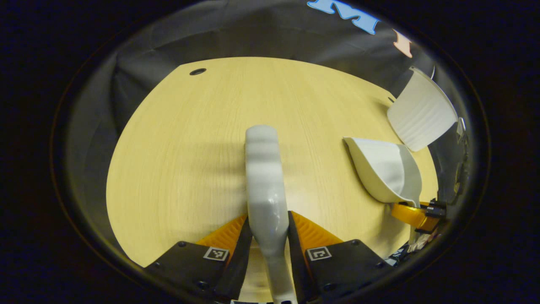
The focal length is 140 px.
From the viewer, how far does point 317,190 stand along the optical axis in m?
0.17

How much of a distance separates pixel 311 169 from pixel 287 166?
3.6cm

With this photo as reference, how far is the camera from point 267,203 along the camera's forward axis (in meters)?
0.10

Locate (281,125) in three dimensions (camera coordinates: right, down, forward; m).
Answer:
(0.019, -0.053, 0.223)

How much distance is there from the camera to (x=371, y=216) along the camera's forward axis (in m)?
0.16

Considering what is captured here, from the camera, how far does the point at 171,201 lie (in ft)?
0.46

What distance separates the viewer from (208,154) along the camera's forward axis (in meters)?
0.18

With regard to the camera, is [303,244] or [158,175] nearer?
[303,244]

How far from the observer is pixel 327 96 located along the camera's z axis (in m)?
0.29

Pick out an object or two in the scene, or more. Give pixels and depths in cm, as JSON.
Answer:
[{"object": "broom handle", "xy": [264, 177], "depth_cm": 11.3}]

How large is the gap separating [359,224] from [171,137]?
35.5 cm

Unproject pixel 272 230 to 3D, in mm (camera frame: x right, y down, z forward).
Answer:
(2, 73, 95)

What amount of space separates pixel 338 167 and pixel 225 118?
0.694 ft

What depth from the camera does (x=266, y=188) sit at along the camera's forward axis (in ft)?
0.35

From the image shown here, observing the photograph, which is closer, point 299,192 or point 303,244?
point 303,244

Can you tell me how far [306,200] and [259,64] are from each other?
0.43m

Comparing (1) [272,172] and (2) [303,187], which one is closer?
(1) [272,172]

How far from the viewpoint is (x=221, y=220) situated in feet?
0.46
